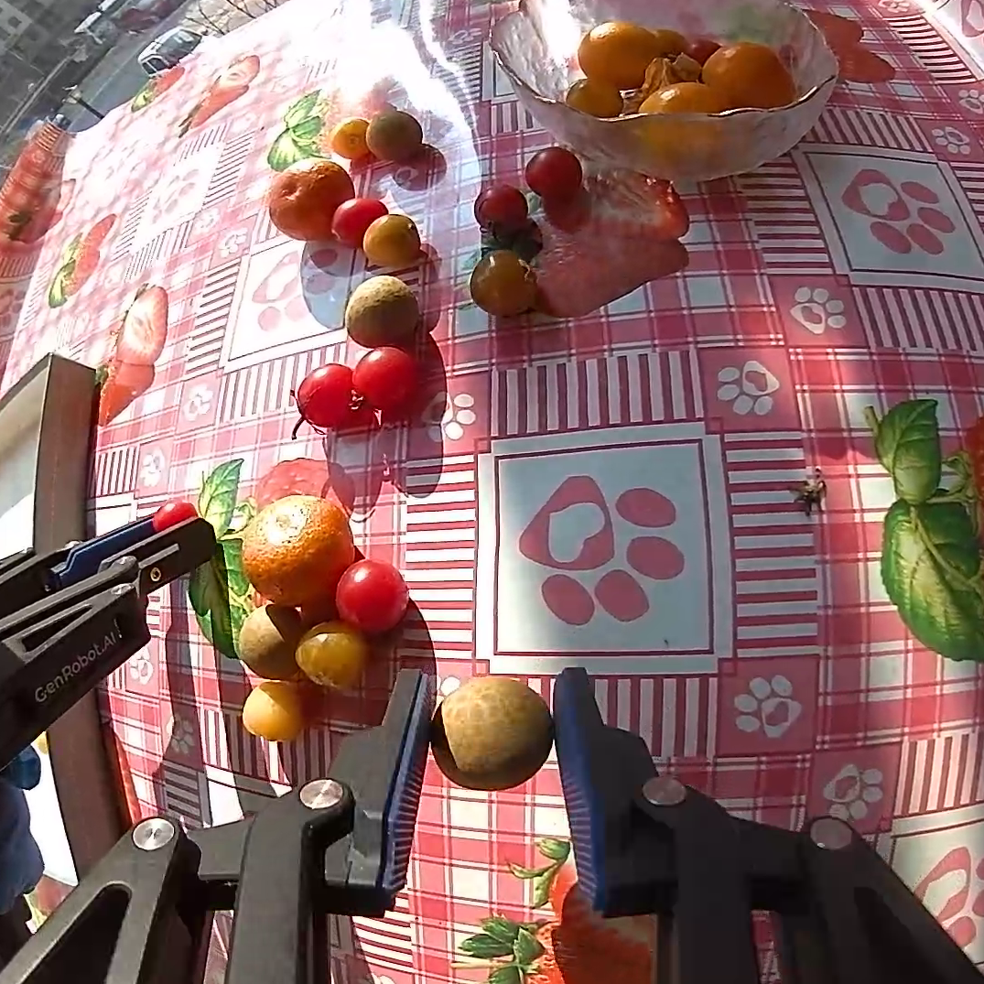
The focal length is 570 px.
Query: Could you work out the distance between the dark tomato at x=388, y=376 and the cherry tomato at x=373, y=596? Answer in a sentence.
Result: The Euclidean distance from the dark tomato at x=388, y=376 to the cherry tomato at x=373, y=596 measures 2.8 in.
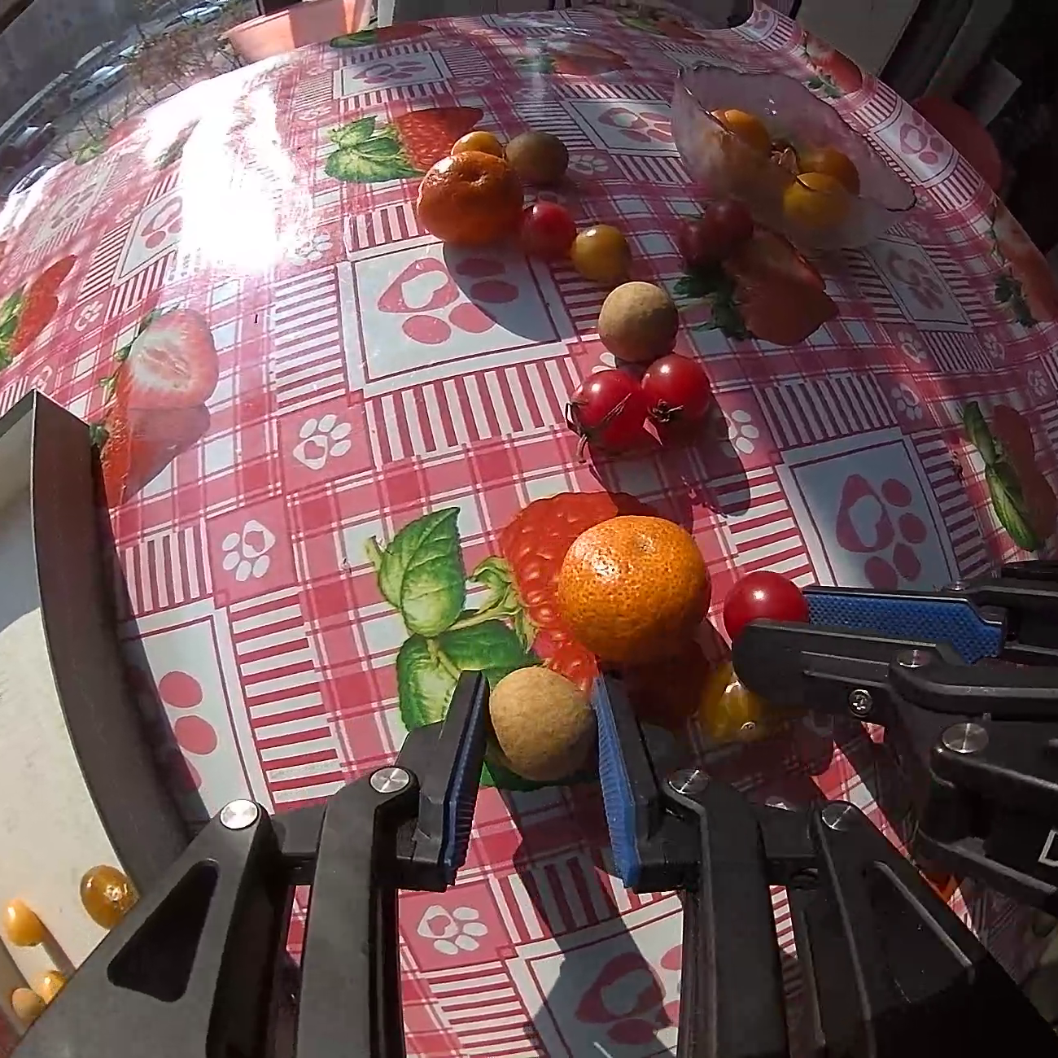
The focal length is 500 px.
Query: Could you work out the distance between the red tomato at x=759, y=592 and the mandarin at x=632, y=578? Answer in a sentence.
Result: The Euclidean distance from the red tomato at x=759, y=592 to the mandarin at x=632, y=578 measures 1.5 in.
